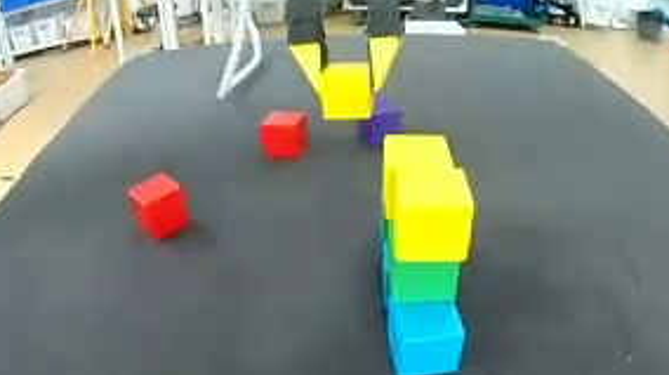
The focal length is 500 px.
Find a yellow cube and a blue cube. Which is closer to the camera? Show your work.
Yellow cube: at (432, 211), depth ≈ 19.5 cm
Blue cube: at (427, 333), depth ≈ 21.9 cm
Compare the depths: 19.5 < 21.9
Closer: yellow cube
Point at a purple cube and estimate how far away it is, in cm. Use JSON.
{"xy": [368, 133], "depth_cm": 41.3}
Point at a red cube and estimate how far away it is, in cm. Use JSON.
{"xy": [159, 204], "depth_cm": 30.1}
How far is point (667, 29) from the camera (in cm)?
415.0
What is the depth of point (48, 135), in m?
2.226
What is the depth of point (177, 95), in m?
0.518
